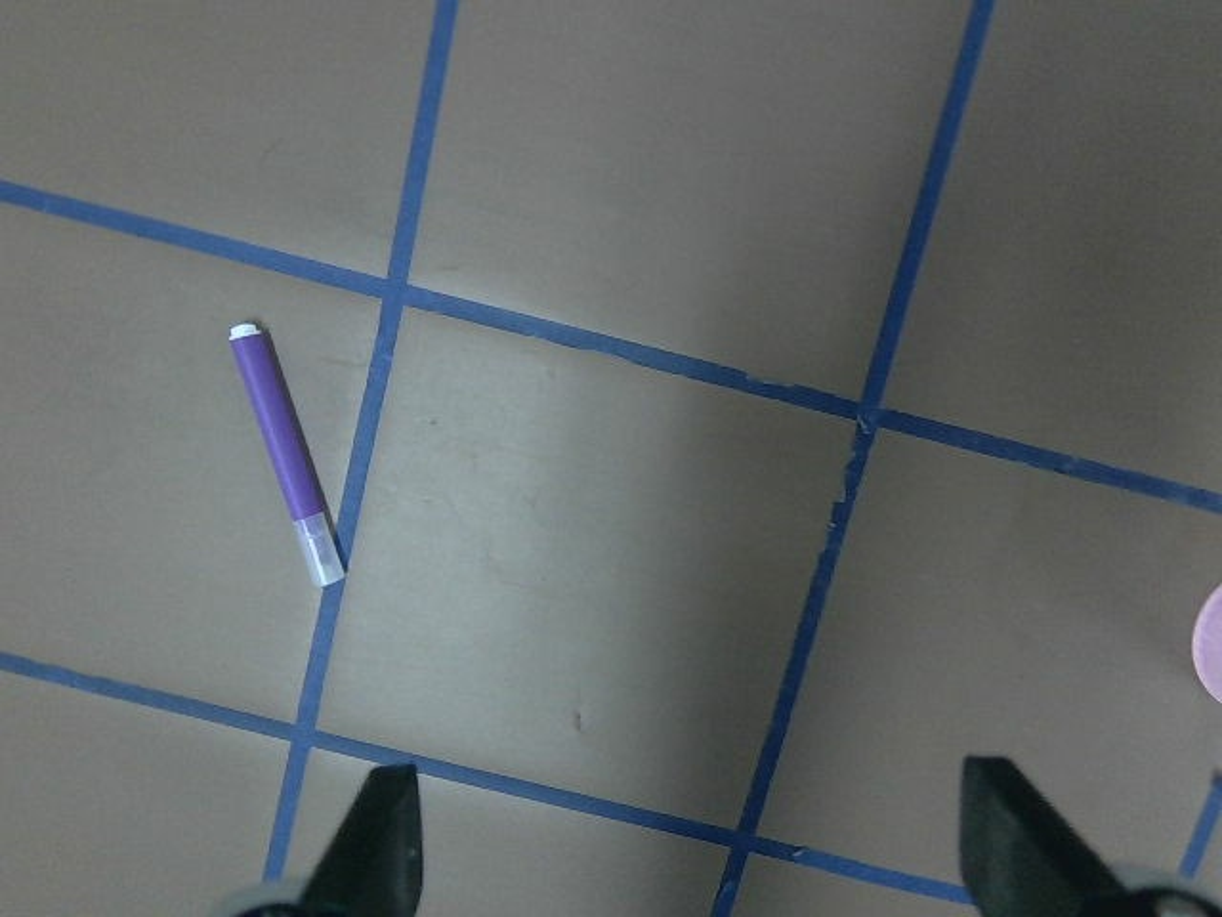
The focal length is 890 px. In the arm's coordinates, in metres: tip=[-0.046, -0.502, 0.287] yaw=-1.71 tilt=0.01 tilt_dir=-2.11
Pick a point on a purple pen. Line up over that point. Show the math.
Purple pen: pixel (252, 348)
Where the gripper would land: (639, 507)
Gap right in the image ~ -0.185 m
Gap up in the image ~ 0.085 m
Image right, in the arm's axes = (cos(yaw), sin(yaw)) = (cos(-1.71), sin(-1.71)) = (-0.139, -0.990)
Image up, in the arm's axes = (-sin(yaw), cos(yaw)) = (0.990, -0.139)
Move = gap right * image right + gap up * image up = -0.185 * (-0.139, -0.990) + 0.085 * (0.990, -0.139) = (0.110, 0.171) m
Target = tip + move = (-0.046, -0.502) + (0.110, 0.171) = (0.064, -0.331) m
Distance to move = sqrt(0.110**2 + 0.171**2) = 0.203 m
Lined up already (within 0.02 m)? 0.203 >= 0.02, so no
